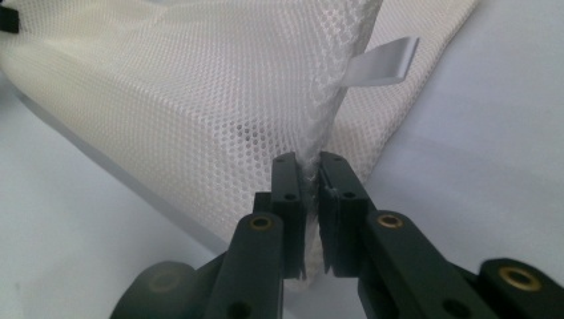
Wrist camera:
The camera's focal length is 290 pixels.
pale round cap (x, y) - not in frame
small white tag pixel - column 382, row 61
